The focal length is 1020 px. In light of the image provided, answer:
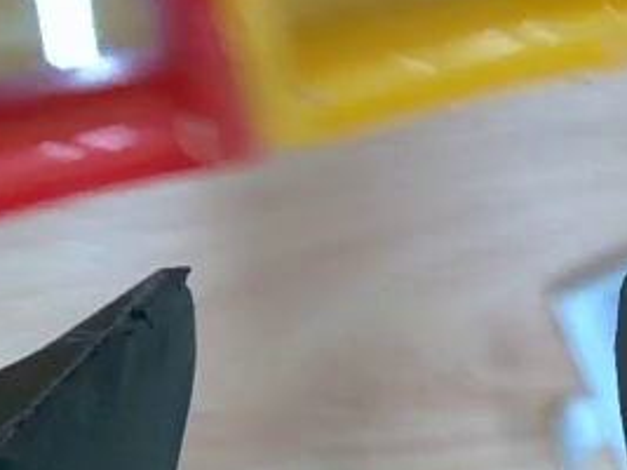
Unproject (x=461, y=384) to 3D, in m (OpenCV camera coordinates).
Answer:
(0.052, 0.051, 0.352)

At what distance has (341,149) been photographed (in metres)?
0.320

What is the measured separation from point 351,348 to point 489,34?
0.124m

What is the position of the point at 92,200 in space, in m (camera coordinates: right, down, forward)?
(-0.066, -0.011, 0.318)

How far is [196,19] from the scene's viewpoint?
0.225 meters

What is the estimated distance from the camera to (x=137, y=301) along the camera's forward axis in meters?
0.128

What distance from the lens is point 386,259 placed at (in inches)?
13.13

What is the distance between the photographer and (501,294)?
0.342m

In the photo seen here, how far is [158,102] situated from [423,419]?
15.0cm

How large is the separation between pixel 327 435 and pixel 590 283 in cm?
10.4

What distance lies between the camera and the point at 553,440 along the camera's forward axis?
363 mm

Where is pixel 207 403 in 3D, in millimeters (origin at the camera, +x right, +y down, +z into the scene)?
(-34, 55, 344)

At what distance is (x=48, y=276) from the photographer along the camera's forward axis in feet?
1.064

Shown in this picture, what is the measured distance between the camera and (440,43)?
0.267 m

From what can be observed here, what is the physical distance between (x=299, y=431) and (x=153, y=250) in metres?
0.081

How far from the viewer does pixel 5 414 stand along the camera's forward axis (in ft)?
0.303

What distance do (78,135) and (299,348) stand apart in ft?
0.367
